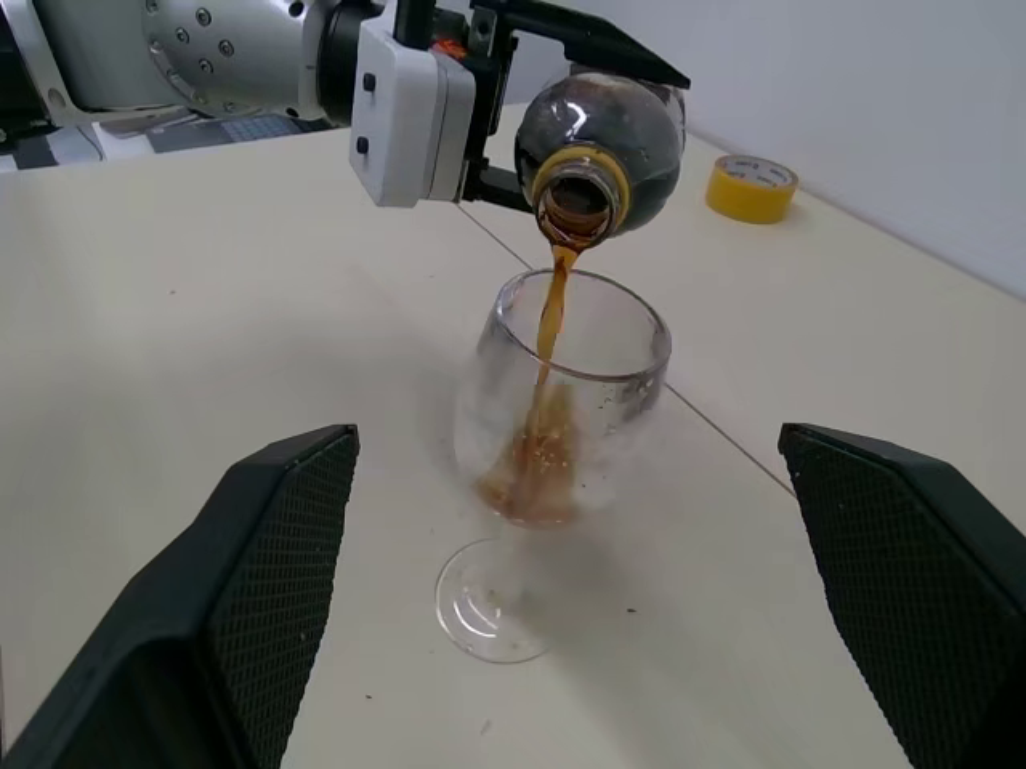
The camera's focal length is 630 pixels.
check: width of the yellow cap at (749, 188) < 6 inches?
yep
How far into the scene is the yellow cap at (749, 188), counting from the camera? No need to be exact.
24 inches
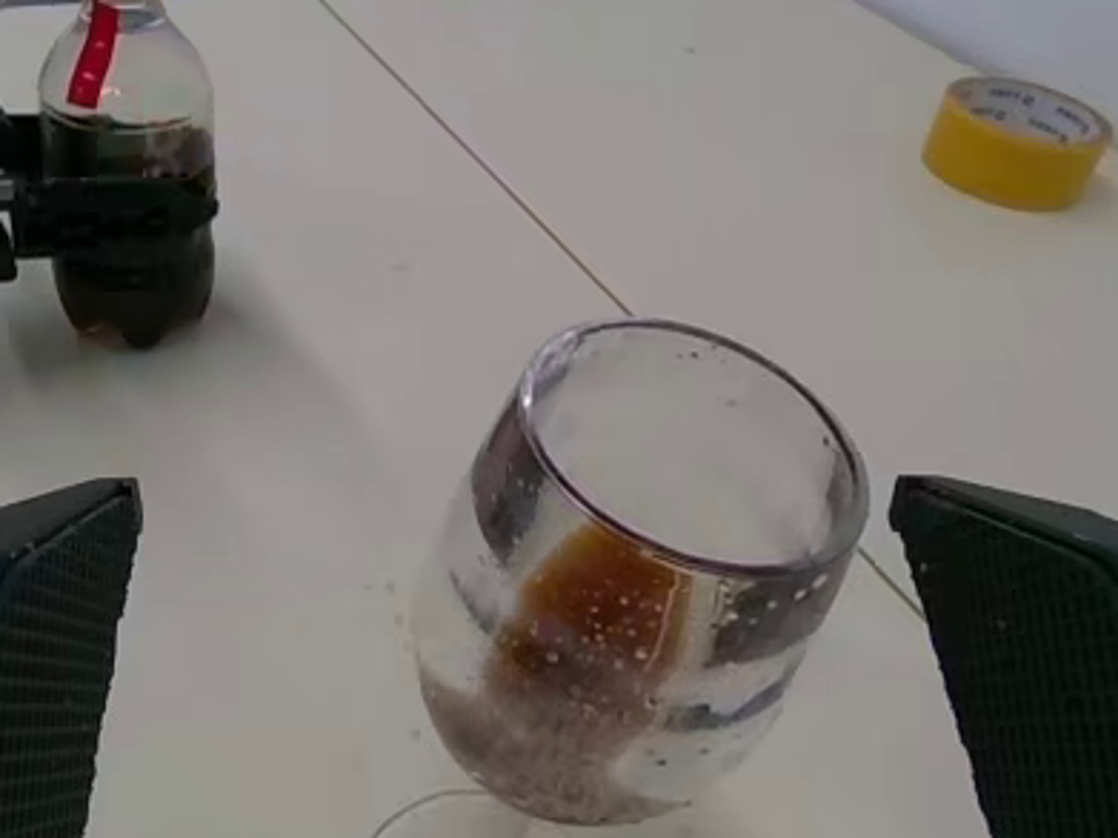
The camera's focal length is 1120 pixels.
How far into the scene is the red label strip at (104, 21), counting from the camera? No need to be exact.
15 inches
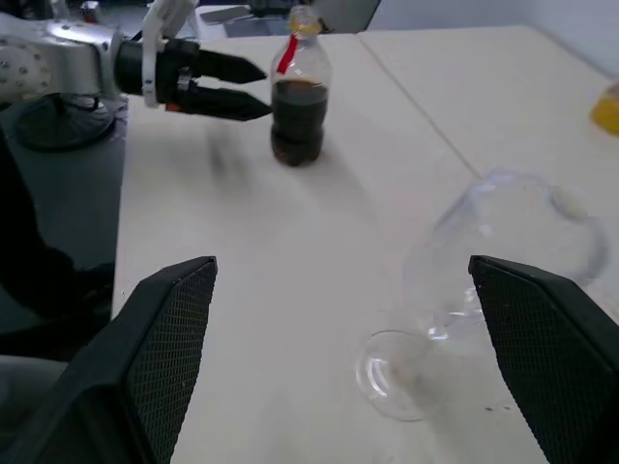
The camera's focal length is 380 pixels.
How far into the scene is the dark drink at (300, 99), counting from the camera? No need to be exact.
14 inches
